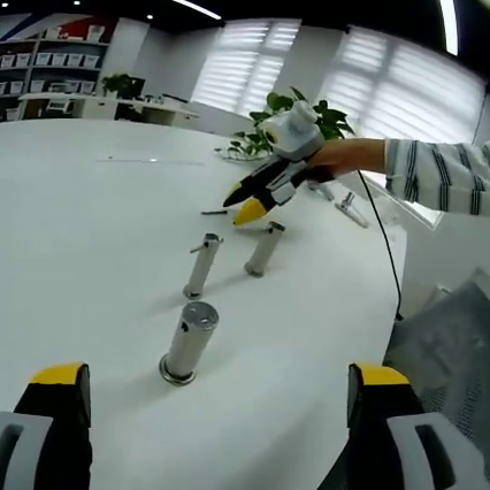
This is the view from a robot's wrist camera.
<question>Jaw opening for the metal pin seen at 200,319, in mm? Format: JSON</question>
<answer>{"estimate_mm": 17}</answer>
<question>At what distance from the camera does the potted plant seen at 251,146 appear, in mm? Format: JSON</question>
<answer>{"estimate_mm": 739}</answer>
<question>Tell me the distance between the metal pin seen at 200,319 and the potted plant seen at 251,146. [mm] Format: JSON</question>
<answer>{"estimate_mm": 752}</answer>
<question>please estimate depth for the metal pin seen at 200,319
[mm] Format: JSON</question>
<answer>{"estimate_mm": 120}</answer>
